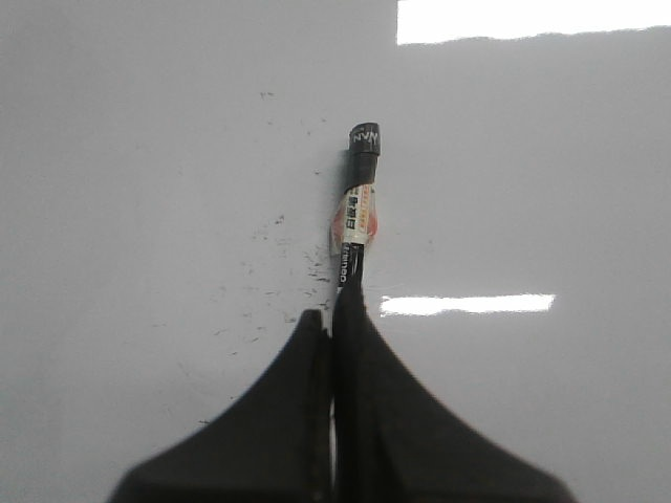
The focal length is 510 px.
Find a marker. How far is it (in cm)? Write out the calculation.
Pixel: (354, 220)
Edge pixels: (352, 278), (358, 124)
Size in the image = sqrt((358 - 352)^2 + (278 - 124)^2) = 154 px
Real size: about 10.0 cm
Depth = focal length * real size / size in the image = 510 * 10.0 / 154 = 33.1 cm
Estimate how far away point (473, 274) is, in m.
0.34
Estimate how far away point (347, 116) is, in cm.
36.0
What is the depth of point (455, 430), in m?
0.07
